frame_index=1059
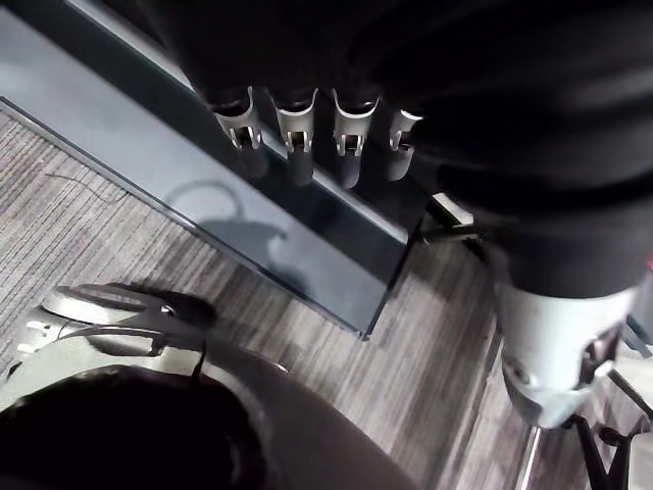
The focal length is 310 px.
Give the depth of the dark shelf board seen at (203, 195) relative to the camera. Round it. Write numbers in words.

Forty-seven centimetres

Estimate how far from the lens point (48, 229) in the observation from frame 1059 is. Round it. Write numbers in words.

Forty-eight centimetres

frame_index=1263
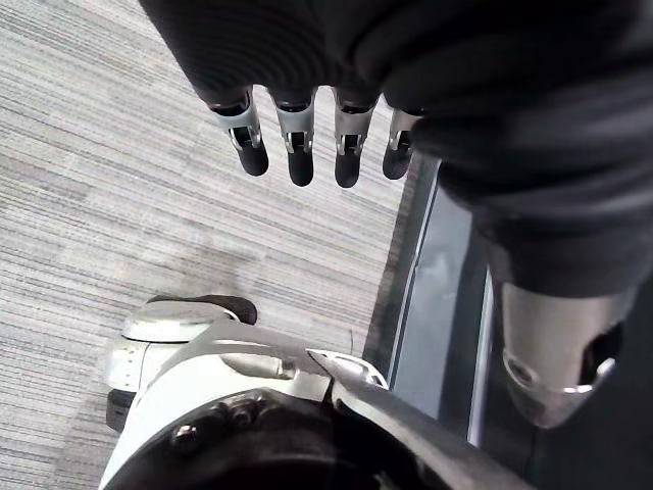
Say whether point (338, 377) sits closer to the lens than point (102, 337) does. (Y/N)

Y

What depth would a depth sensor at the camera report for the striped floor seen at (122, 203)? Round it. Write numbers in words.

Fifty-four centimetres

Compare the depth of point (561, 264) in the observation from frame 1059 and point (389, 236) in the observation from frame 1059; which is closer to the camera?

Point (561, 264) in the observation from frame 1059

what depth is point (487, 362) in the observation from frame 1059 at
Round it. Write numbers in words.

Ninety-one centimetres

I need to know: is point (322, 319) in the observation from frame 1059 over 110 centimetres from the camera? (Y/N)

N

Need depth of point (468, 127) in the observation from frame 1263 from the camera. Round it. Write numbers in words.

Six centimetres

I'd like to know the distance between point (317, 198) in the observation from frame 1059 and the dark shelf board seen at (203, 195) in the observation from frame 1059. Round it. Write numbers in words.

Nineteen centimetres

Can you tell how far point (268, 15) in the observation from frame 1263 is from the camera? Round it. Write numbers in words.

Seven centimetres

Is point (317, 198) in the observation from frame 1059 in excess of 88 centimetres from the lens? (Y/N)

N

